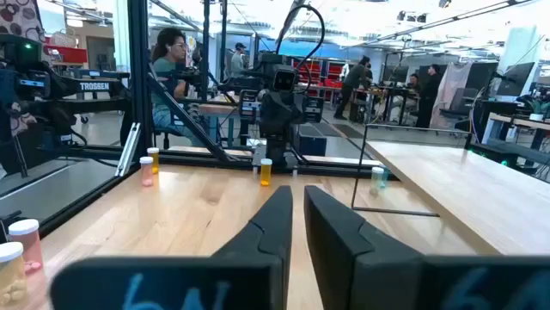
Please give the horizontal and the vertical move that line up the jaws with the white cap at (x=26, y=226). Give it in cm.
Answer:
left: 31.0, then down: 14.3
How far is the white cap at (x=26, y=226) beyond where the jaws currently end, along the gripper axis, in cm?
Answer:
17.9
